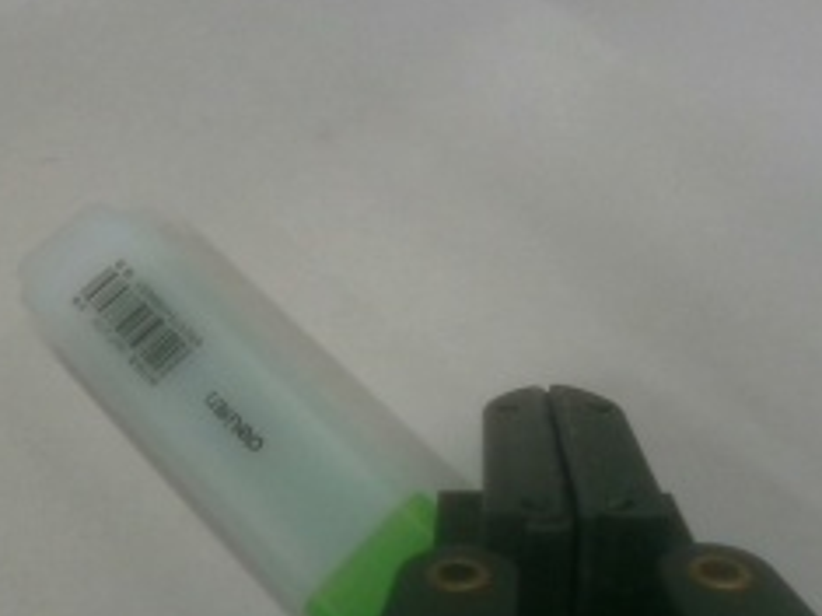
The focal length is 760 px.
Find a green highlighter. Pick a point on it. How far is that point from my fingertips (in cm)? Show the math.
Where the fingertips would meet: at (537, 454), depth ≈ 11.2 cm
Green highlighter: at (131, 295), depth ≈ 12.7 cm
Ahead = object depth − fingertip depth = 12.7 − 11.2 = 1.5 cm
Right of the fingertips ≈ -6.7 cm
Down from the fingertips ≈ -2.5 cm
Straight-line distance = √(ahead² + right² + down²) = √(1.5² + (-6.7)² + (-2.5)²) = 7.3 cm
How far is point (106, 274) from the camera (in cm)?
12.9
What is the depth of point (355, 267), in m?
0.141
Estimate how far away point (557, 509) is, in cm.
7.8
